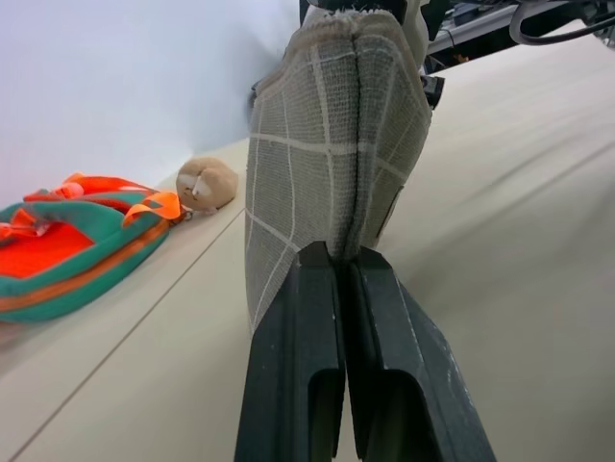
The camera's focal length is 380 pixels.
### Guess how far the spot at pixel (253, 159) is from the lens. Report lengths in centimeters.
16

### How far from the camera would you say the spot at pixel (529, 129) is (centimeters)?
31

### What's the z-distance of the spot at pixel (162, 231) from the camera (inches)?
17

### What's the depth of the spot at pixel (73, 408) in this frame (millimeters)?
246

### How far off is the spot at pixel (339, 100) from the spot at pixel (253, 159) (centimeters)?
8

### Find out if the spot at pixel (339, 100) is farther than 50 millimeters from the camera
Yes.

